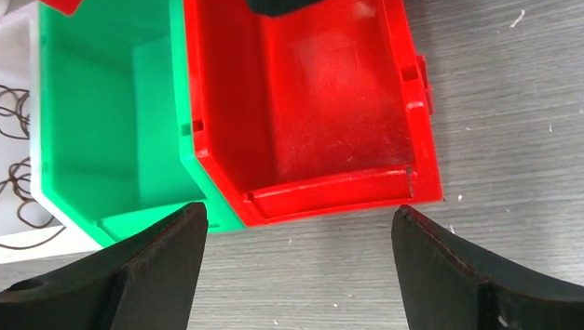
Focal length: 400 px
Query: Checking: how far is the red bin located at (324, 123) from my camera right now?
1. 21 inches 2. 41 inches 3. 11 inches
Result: 3.
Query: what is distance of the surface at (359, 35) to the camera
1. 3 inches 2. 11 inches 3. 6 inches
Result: 2.
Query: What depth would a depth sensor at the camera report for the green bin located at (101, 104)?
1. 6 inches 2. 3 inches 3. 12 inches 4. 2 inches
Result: 3.
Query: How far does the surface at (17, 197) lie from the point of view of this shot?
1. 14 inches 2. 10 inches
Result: 1.
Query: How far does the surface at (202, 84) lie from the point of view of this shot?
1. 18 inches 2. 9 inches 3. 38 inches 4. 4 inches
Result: 2.
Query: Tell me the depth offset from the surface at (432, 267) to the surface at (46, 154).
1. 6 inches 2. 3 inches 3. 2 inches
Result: 1.
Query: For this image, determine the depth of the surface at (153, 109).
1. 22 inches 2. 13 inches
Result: 2.
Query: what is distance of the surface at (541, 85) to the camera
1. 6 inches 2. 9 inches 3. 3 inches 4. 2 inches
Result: 2.
